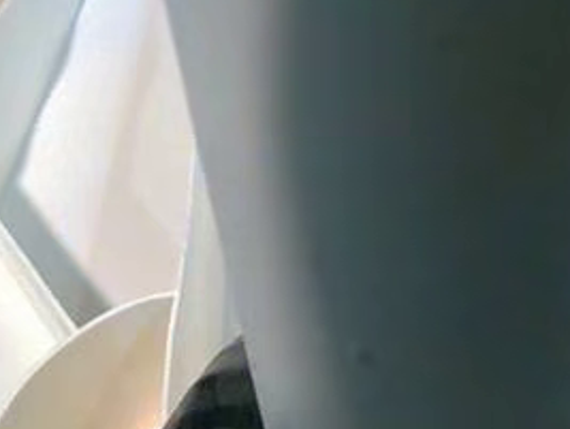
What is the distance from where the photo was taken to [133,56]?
296mm

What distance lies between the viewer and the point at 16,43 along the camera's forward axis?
0.31 meters

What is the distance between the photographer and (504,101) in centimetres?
4.4

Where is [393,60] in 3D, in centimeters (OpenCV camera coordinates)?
(0.6, -0.8, 4.5)

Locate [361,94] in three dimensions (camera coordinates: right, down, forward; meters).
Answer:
(0.004, -0.007, 0.047)

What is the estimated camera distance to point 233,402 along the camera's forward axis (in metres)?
0.07

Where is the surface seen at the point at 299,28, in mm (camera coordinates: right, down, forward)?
(1, -10, 47)

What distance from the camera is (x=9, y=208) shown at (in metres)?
0.24

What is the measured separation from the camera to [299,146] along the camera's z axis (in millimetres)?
51

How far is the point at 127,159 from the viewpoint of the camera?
0.804ft

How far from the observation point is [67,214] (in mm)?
228

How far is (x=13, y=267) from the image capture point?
21.1 cm
